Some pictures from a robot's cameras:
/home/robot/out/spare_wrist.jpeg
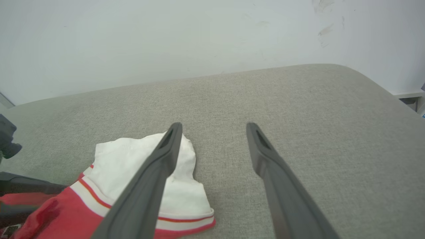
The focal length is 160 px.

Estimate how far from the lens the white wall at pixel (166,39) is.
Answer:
It's about 21.7 in away.
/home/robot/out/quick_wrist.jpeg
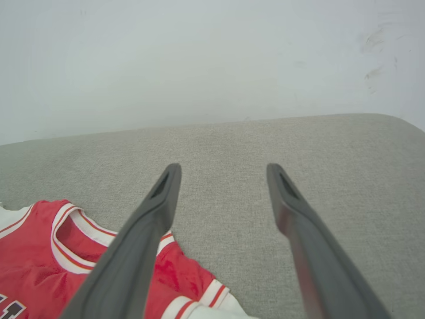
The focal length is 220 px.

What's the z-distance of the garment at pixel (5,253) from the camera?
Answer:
Its depth is about 10.2 in.
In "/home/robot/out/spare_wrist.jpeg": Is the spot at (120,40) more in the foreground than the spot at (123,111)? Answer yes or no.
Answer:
No.
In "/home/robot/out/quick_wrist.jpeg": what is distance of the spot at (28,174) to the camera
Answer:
Somewhere near 16.2 in.
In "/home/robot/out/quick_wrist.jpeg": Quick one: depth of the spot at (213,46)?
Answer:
That's 22.3 in.
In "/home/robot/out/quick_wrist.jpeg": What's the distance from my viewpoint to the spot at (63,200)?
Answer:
That's 11.7 in.
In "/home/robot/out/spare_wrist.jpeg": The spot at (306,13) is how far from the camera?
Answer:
Approximately 19.3 in.
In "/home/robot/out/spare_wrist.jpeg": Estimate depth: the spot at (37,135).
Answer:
The camera is 12.7 in from the spot at (37,135).
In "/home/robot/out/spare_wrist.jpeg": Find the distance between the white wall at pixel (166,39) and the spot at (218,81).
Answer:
Just about 11.5 in.
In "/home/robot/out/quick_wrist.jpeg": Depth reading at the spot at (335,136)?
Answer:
Maybe 14.8 in.
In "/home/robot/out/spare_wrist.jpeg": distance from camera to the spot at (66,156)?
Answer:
I'd say 10.4 in.
